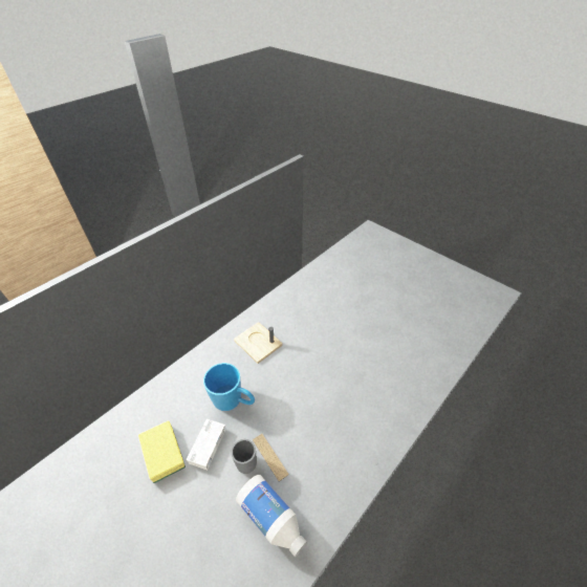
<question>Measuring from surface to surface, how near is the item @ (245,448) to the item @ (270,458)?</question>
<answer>1.3 centimetres</answer>
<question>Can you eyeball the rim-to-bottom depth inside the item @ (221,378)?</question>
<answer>8.0 centimetres</answer>
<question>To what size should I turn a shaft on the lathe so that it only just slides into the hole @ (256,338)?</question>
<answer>4.1 centimetres</answer>
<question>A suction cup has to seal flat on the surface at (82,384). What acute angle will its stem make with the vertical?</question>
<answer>90 degrees</answer>
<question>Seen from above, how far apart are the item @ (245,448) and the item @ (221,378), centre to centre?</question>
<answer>15.7 centimetres</answer>
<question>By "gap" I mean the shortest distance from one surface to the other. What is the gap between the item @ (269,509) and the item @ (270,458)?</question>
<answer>2.9 centimetres</answer>
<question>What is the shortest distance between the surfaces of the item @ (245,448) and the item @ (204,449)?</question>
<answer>4.7 centimetres</answer>
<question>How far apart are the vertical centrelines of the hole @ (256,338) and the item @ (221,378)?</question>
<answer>17.3 centimetres</answer>
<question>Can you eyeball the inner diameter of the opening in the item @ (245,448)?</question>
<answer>4.2 centimetres</answer>
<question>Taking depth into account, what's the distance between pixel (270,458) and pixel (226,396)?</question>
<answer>15.4 centimetres</answer>
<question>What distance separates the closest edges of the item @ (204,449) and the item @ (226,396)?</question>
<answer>3.4 centimetres</answer>
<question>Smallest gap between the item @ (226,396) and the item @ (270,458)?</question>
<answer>6.3 centimetres</answer>
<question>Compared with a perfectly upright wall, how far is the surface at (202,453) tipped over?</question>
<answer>90 degrees</answer>
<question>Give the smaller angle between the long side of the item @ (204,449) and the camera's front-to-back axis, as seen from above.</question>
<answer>18 degrees</answer>
